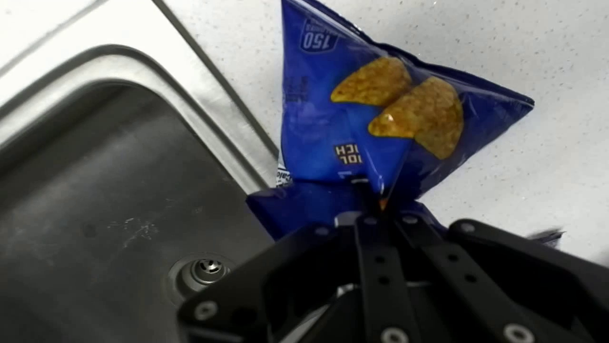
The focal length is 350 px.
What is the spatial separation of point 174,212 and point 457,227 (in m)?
0.421

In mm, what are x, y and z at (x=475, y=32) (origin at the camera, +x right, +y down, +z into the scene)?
(146, -118, 304)

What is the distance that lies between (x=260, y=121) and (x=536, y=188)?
0.304 metres

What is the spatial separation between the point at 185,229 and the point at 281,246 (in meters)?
0.406

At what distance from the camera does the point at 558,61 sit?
32.4cm

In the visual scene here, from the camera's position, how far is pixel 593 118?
351 millimetres

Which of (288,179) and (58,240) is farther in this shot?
(58,240)

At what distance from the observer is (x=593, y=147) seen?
0.364 metres

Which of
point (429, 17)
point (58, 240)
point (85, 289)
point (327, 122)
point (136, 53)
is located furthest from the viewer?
point (85, 289)

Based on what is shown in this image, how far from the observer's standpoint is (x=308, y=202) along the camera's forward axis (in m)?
0.156

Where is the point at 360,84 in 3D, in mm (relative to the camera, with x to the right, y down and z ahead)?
(21, -34, 141)

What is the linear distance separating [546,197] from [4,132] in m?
0.524

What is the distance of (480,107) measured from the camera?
13.7 centimetres

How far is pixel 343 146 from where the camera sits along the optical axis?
0.148m

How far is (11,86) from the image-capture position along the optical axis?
26.8cm

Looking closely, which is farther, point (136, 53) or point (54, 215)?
point (54, 215)

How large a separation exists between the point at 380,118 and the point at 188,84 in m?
0.201

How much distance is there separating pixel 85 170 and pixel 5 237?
0.468 ft

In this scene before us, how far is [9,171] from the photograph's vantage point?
1.342 ft

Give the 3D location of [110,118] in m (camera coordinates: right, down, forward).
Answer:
(-0.230, -0.057, 0.405)

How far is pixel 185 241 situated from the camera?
48.7 centimetres

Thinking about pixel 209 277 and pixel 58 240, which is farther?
pixel 209 277

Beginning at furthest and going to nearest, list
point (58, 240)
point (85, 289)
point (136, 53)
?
1. point (85, 289)
2. point (58, 240)
3. point (136, 53)
